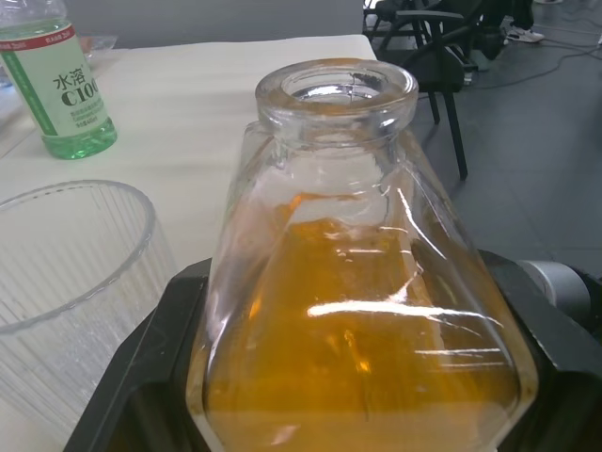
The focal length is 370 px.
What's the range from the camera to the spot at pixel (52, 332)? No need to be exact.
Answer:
4 inches.
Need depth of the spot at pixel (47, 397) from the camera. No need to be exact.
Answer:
4 inches.
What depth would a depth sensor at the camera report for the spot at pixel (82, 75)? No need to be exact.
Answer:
13 inches.
